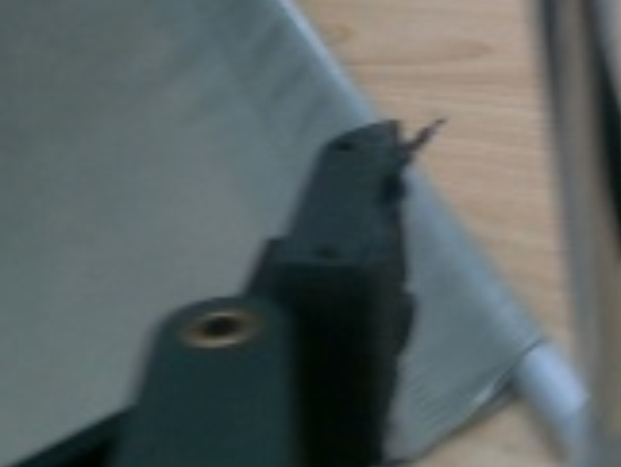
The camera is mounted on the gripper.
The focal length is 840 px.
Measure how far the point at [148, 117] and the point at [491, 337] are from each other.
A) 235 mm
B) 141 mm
B
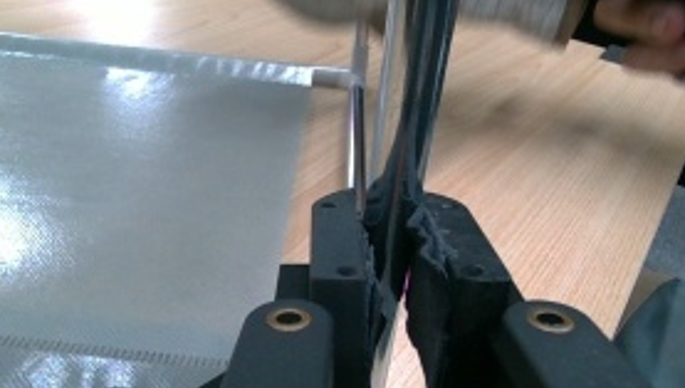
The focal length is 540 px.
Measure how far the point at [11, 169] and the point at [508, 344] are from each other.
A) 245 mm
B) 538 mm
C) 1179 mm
A
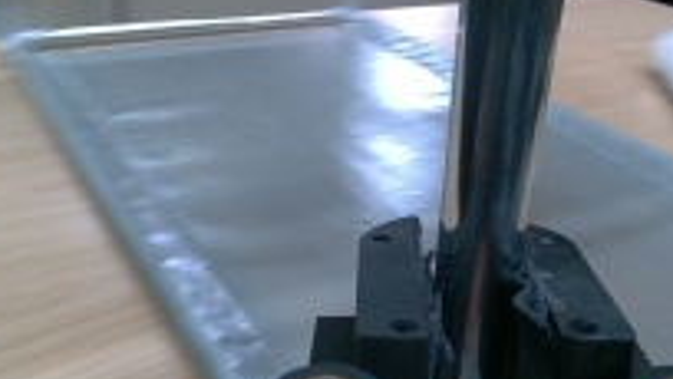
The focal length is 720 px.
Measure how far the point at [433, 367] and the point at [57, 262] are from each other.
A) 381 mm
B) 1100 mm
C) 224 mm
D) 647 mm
C
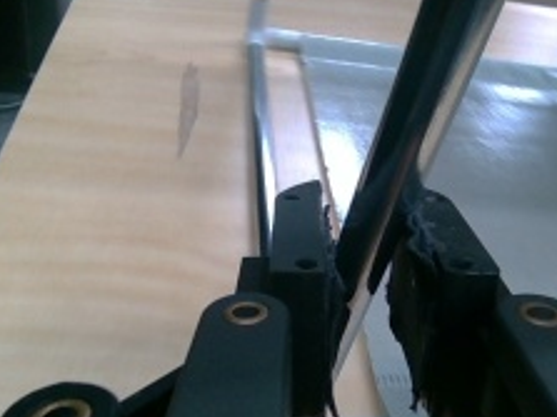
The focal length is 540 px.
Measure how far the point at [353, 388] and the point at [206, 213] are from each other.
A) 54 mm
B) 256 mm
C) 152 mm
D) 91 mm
D
